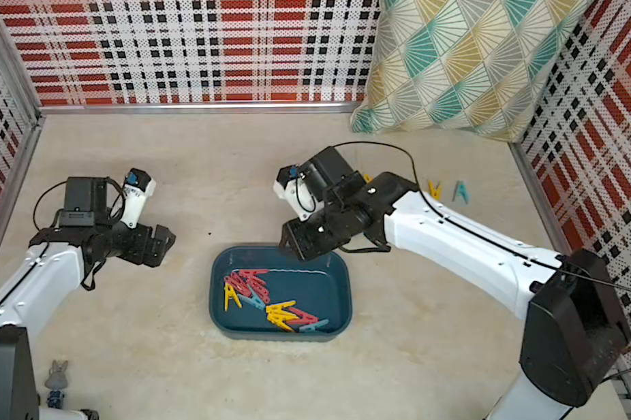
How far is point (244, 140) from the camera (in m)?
1.176
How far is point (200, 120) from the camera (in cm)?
123.4
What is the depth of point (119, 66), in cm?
120.8
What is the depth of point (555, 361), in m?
0.463
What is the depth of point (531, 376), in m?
0.502
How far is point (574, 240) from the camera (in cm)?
103.5
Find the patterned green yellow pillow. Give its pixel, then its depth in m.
(454, 56), 0.965 m
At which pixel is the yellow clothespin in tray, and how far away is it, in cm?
(278, 314), 89.7 cm
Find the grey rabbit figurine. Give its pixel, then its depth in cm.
(56, 380), 81.4 cm
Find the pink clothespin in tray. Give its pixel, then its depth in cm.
(246, 281), 93.6 cm
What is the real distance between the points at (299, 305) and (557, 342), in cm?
51.3
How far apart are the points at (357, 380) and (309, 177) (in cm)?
38.9
